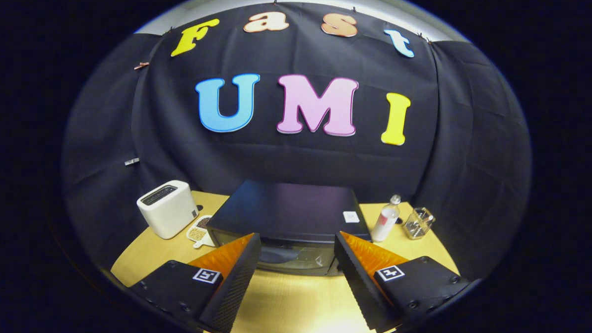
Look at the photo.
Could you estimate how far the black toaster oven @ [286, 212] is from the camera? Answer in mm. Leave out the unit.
336

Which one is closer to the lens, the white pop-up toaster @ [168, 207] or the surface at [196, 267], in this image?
surface at [196, 267]

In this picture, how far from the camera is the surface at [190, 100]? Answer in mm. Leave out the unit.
669

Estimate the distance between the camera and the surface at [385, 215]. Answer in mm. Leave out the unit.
408

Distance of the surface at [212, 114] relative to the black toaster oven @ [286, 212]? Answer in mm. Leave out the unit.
681

